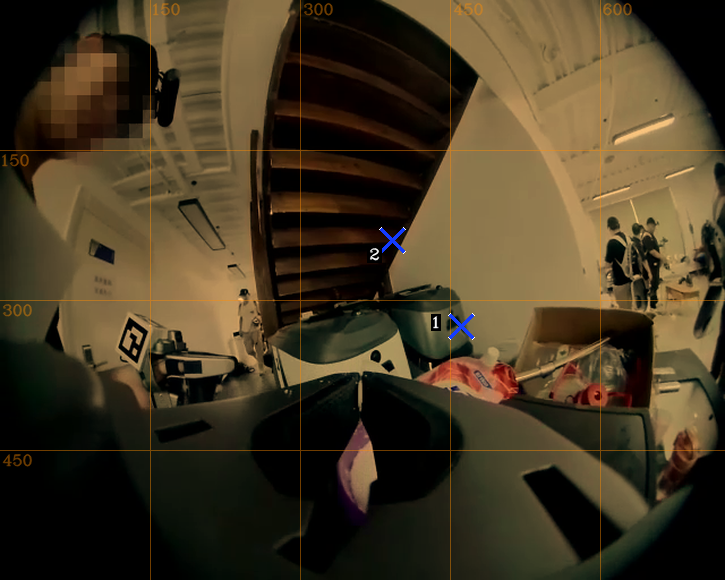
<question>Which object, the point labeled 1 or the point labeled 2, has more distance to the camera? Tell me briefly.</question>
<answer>The point labeled 2, I'd say.</answer>
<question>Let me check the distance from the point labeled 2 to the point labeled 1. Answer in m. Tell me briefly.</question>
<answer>Close to 1.02m.</answer>
